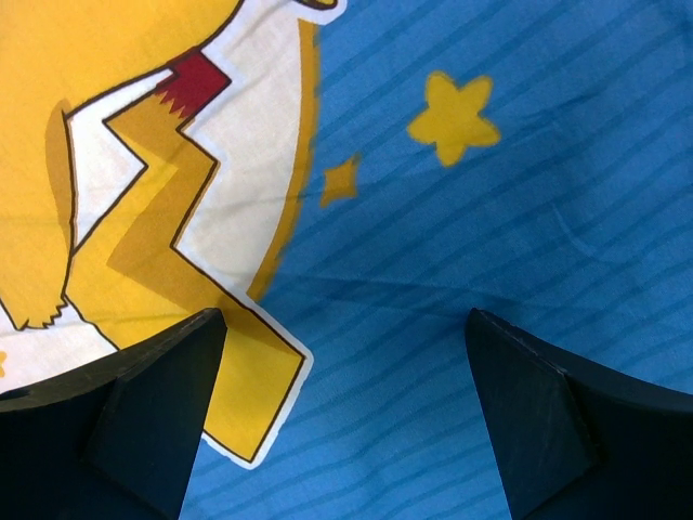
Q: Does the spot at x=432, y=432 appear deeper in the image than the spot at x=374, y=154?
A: yes
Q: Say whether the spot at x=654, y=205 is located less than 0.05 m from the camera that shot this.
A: no
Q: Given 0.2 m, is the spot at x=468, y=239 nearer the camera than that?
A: yes
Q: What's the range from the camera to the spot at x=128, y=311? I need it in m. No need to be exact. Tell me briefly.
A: The range from the camera to the spot at x=128, y=311 is 0.15 m.
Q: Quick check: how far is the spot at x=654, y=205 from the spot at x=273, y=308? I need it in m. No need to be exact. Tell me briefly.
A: The real-world distance between the spot at x=654, y=205 and the spot at x=273, y=308 is approximately 0.13 m.
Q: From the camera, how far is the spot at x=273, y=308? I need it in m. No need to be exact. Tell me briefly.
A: The estimated depth of the spot at x=273, y=308 from the camera is 0.15 m.
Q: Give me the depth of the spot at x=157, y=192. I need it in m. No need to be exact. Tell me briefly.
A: Relative to the camera, the spot at x=157, y=192 sits at a depth of 0.14 m.
